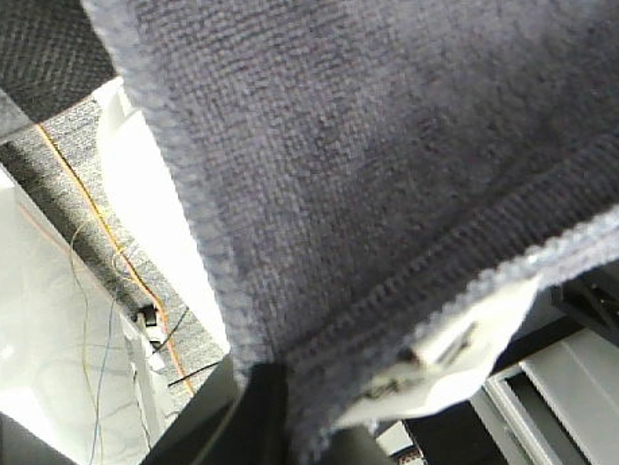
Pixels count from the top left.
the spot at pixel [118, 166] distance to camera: 17.0 in
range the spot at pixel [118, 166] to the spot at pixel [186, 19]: 13.0 in
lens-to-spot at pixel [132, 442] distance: 37.4 in
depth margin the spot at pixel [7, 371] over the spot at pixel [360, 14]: 22.6 in
